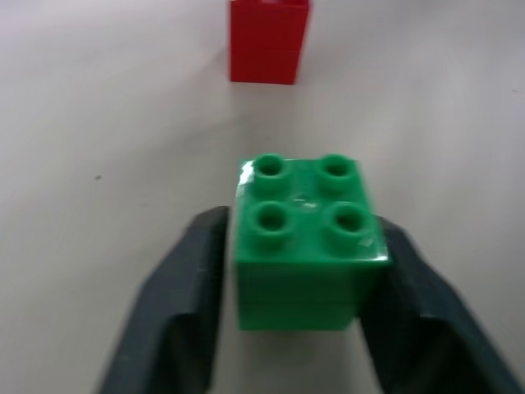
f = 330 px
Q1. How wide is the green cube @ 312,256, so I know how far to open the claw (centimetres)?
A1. about 3.3 centimetres

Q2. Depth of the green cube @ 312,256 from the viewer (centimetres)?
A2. about 6.9 centimetres

